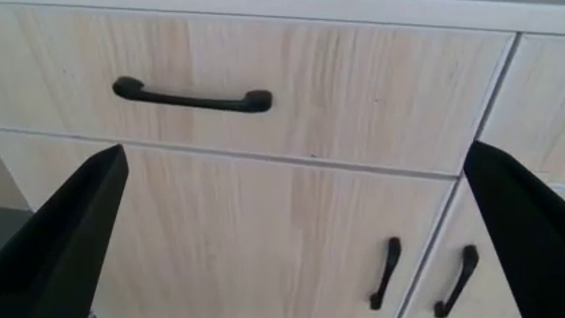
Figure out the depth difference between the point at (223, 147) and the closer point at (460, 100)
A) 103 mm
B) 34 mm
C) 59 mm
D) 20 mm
C
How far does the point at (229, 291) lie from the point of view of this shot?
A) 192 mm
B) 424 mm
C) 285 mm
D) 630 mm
D
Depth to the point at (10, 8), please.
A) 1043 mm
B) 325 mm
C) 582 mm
B
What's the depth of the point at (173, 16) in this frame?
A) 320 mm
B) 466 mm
A
